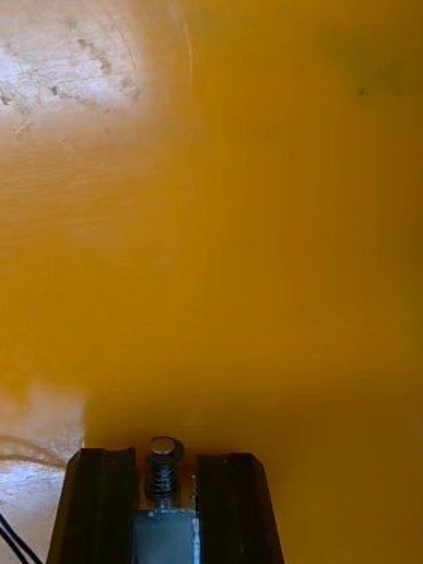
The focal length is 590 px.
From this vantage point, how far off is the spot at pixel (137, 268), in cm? 9.4 cm.
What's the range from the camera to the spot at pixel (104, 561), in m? 0.084 m.
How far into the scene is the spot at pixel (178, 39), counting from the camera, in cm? 8.1 cm.
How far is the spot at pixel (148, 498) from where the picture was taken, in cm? 10.5 cm.
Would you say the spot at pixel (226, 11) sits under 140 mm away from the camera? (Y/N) Y.
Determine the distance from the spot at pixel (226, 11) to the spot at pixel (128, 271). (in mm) 42 mm.
